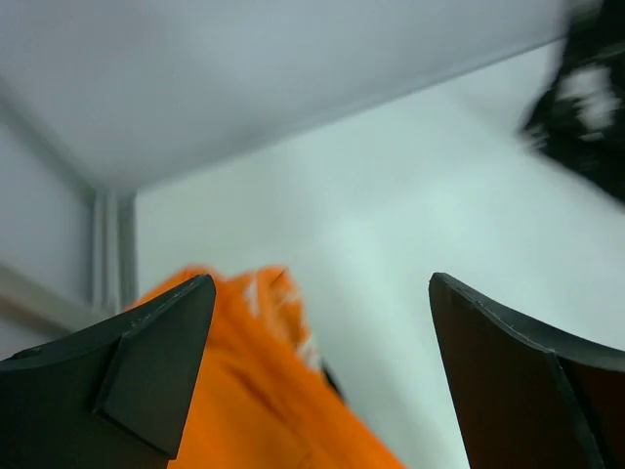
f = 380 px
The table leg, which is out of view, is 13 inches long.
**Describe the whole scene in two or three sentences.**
Two dark gripper fingers reach in from the lower corners over a plain, pale surface. A crumpled bright orange item, which looks like fabric, lies at the lower left, and a blurry black item with a whitish patch is at the upper right. A pale grey wall or panel runs along the top and left.

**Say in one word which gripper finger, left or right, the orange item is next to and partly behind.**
Left

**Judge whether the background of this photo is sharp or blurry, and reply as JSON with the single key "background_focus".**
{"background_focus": "blurry"}

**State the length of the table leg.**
The table leg is 13 inches long.

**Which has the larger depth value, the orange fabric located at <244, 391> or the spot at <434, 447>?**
spot at <434, 447>

